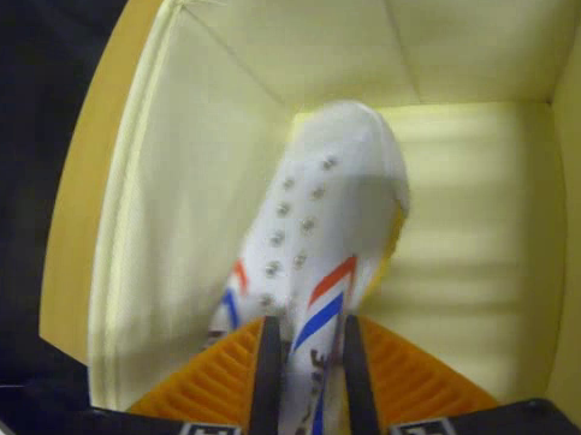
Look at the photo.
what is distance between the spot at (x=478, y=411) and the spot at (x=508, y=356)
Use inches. 7.3 in
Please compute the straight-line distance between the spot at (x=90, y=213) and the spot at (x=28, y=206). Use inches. 16.7 in
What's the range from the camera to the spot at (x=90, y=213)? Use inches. 17.1 in
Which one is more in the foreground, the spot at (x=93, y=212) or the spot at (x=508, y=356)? the spot at (x=508, y=356)
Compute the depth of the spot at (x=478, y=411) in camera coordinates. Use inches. 2.8 in
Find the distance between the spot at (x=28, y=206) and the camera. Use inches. 28.0 in
